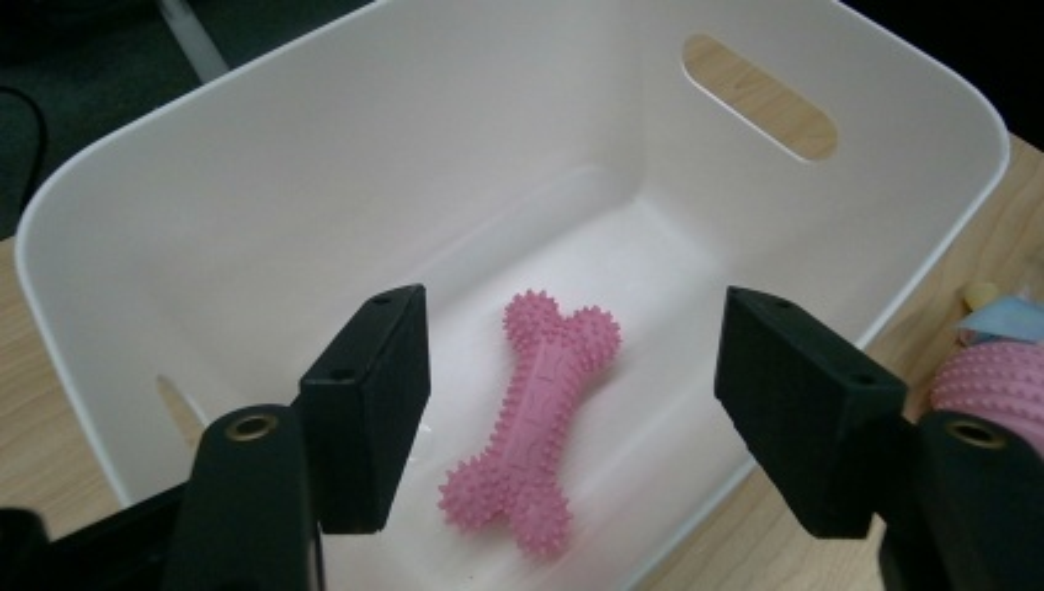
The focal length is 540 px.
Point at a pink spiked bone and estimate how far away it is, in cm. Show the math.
Pixel: (505, 481)
Opposite edges: (504, 513), (563, 318)
Apparent span = √((563 - 504)² + (513 - 318)²) = 204 px
Real span ≈ 9.1 cm
Distance = focal length · real span / apparent span = 540 · 9.1 / 204 = 24.1 cm
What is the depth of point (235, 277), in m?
0.21
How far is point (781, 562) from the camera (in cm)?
24.1
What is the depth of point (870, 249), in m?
0.21
